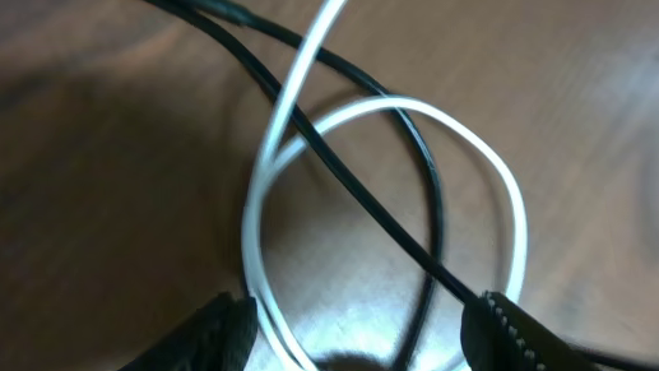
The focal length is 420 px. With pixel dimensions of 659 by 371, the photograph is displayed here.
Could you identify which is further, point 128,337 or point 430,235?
point 430,235

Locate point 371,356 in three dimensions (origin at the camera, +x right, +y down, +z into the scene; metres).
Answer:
(0.015, 0.059, 0.145)

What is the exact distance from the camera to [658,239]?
0.192 meters

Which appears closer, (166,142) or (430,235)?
(166,142)

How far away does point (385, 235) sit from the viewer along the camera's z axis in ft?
0.488

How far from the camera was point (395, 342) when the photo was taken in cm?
14.8

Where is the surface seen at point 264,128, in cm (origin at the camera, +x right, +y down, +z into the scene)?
(-2.1, -1.9, 13.8)

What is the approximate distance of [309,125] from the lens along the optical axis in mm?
141

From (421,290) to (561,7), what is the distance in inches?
5.70

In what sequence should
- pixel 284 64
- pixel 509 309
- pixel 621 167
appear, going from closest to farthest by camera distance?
pixel 509 309, pixel 284 64, pixel 621 167

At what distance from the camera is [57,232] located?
0.394 feet

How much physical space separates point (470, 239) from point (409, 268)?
0.029m

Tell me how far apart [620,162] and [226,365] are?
0.639 feet

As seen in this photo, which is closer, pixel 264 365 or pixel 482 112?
pixel 264 365

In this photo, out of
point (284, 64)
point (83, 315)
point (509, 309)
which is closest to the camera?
point (509, 309)

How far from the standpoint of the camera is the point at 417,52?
156mm

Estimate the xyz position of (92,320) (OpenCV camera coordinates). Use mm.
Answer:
(-66, 38, 122)

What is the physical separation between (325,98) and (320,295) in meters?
0.067

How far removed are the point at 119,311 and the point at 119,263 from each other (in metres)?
0.014

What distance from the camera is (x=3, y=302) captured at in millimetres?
116

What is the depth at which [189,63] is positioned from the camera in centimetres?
13.2

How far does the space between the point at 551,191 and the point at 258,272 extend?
5.00 inches

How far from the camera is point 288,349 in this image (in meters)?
0.137
